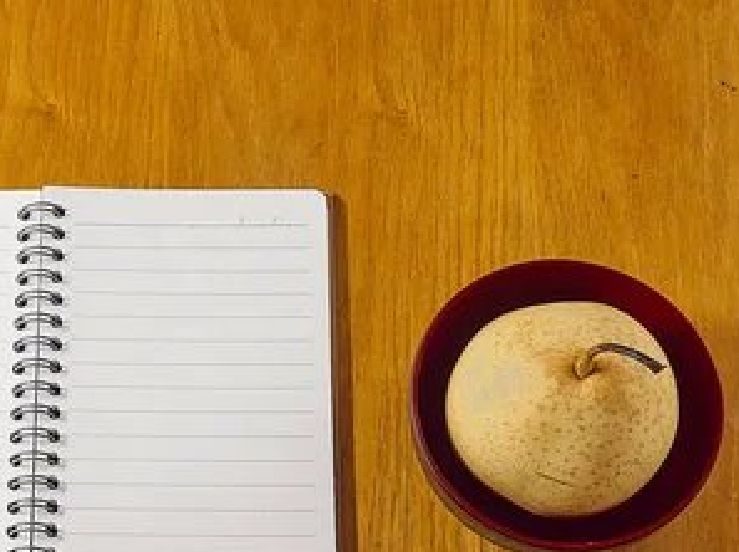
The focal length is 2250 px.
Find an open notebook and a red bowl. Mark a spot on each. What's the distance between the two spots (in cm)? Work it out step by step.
Open notebook: pixel (41, 391), depth ≈ 80.5 cm
Red bowl: pixel (508, 513), depth ≈ 75.9 cm
Offset across the image ≈ 16.3 cm
Depth offset = 80.5 - 75.9 = 4.6 cm
Straight-line distance = √(offset across the image² + depth offset²) = √(16.3² + 4.6²) = 16.9 cm
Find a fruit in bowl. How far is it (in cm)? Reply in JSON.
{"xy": [563, 406], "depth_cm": 71.0}
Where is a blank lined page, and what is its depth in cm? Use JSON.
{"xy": [195, 394], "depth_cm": 80.5}
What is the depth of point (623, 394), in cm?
70.8
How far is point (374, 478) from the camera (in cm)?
79.5
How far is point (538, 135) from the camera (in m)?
0.831
